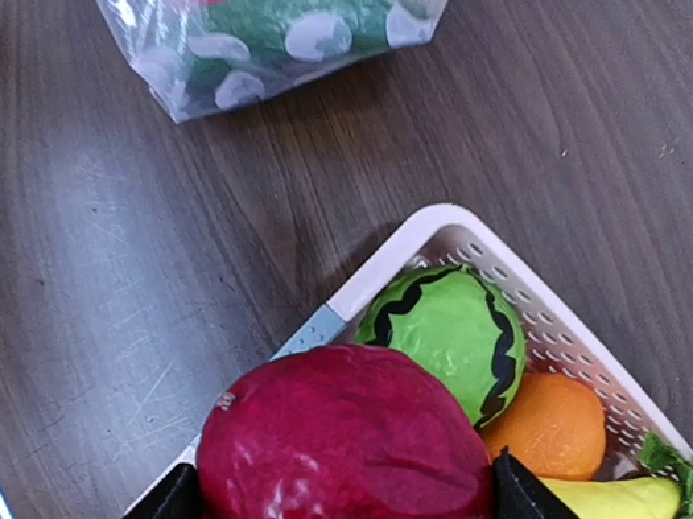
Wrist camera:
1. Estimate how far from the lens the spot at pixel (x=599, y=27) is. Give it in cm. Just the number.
27.3
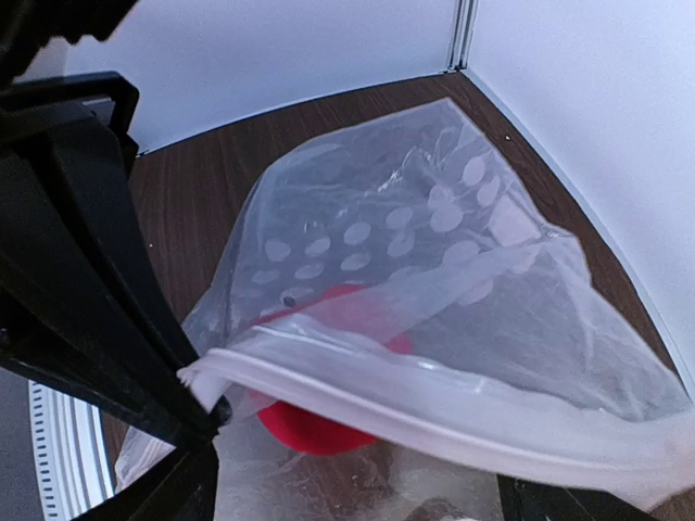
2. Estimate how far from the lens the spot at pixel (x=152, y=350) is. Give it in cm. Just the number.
6.6
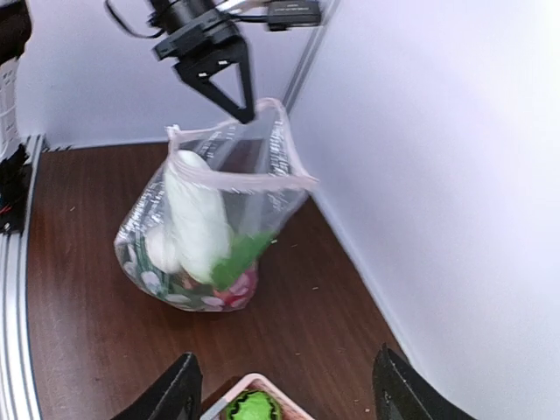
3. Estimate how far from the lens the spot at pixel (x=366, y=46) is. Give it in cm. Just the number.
62.5
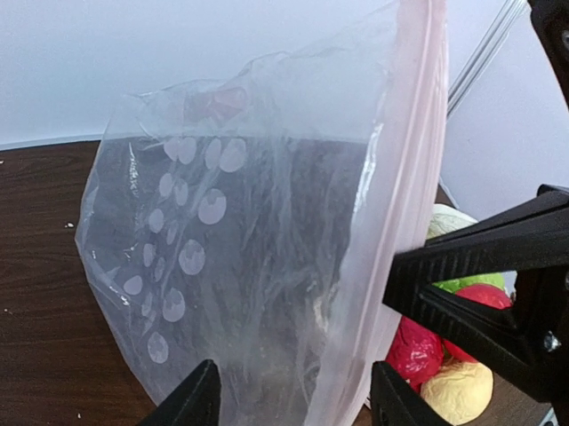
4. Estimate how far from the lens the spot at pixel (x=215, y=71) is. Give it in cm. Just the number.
43.7
